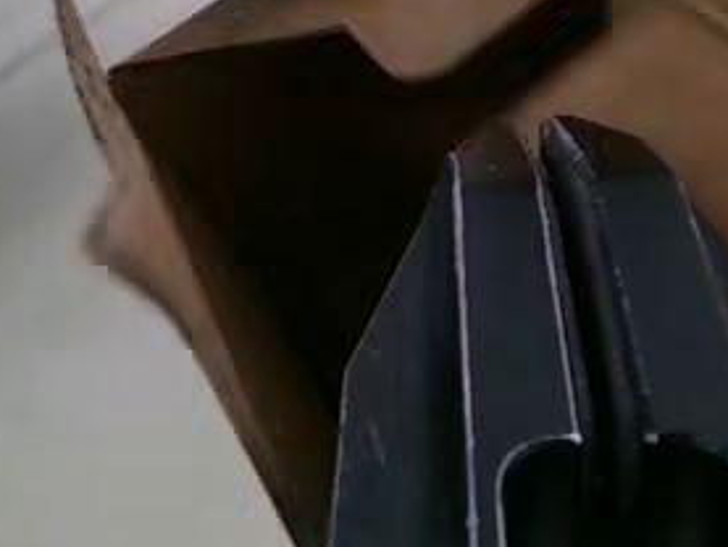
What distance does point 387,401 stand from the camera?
2.54 inches

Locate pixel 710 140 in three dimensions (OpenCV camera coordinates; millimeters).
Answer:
(35, -13, 102)

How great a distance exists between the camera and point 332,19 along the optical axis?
137 mm

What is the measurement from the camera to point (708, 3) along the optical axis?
0.109 metres

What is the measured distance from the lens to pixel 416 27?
127mm

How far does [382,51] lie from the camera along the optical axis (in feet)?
0.417

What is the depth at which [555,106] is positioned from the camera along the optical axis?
0.376 ft

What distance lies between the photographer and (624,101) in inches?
4.36

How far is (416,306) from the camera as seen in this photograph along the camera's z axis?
0.226 ft

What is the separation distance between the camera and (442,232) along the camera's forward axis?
7.3 centimetres
